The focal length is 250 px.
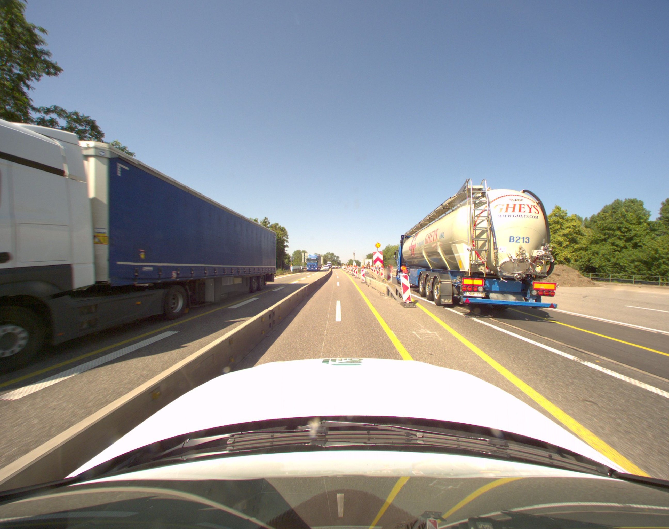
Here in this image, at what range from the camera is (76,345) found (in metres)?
4.58

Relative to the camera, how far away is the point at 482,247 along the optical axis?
6.02 metres

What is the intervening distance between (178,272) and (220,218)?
10.9ft

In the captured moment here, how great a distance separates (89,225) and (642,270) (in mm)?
42809

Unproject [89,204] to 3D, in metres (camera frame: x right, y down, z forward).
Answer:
(-4.77, -1.11, 4.79)

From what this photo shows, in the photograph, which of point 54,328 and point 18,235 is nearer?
point 18,235

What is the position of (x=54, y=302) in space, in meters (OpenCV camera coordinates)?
(-4.81, 0.66, 4.23)

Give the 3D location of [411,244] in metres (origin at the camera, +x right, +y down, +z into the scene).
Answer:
(4.31, -1.07, 14.96)

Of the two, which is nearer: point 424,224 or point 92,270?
point 92,270

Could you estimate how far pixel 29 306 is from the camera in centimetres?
381

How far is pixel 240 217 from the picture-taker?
1202cm

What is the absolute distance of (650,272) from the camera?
25.7 meters

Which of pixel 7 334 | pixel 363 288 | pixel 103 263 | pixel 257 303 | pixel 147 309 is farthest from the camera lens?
pixel 363 288

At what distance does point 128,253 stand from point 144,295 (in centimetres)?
111

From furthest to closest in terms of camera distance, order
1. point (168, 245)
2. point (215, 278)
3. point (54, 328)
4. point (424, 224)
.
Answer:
1. point (424, 224)
2. point (215, 278)
3. point (168, 245)
4. point (54, 328)

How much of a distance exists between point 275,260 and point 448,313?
1343 cm

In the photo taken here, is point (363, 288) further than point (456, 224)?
Yes

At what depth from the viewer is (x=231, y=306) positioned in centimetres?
951

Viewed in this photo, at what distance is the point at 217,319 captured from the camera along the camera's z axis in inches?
287

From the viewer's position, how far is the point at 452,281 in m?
8.23

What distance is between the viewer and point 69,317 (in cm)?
443

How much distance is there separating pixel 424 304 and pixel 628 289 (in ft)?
61.3

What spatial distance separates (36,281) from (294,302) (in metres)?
6.02
